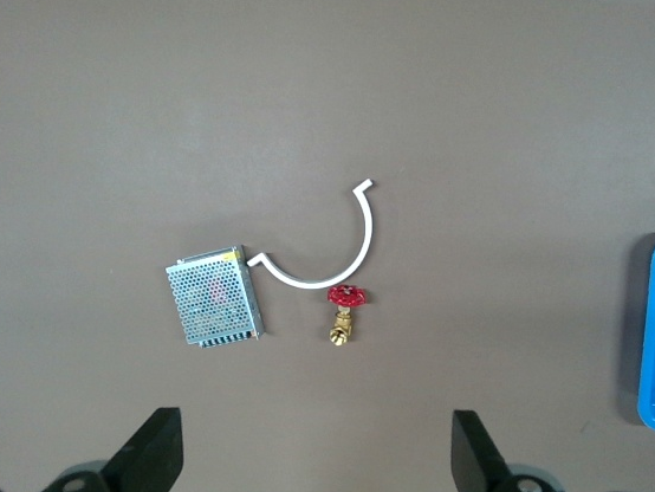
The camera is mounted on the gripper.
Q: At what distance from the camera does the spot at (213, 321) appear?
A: The spot at (213, 321) sits about 0.623 meters away.
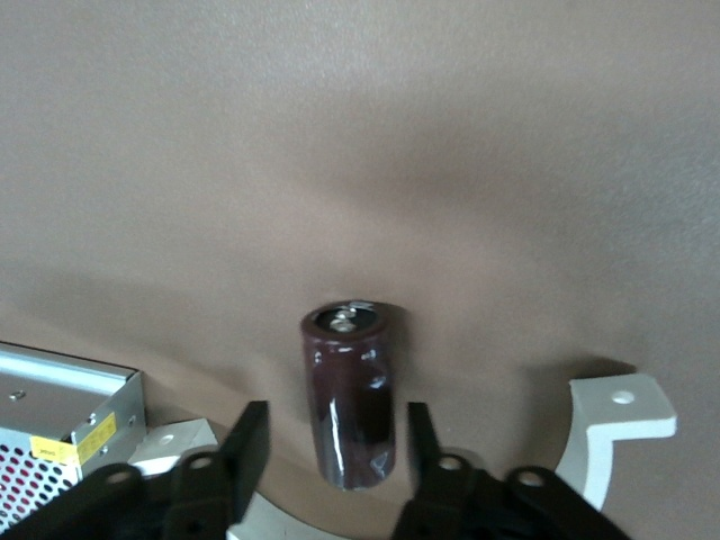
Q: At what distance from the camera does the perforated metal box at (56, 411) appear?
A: The perforated metal box at (56, 411) sits about 0.167 meters away.
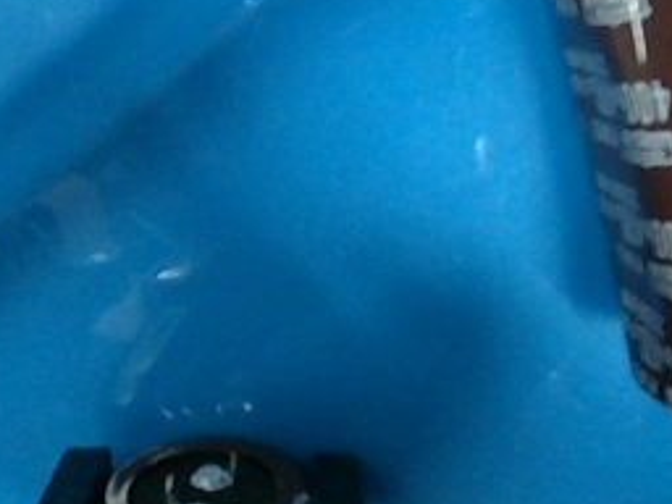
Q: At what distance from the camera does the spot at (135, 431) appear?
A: The spot at (135, 431) sits about 0.157 meters away.
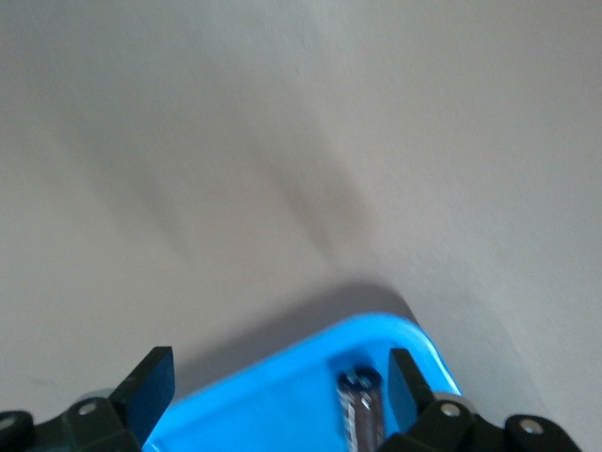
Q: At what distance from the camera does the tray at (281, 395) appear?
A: The tray at (281, 395) sits about 0.252 meters away.
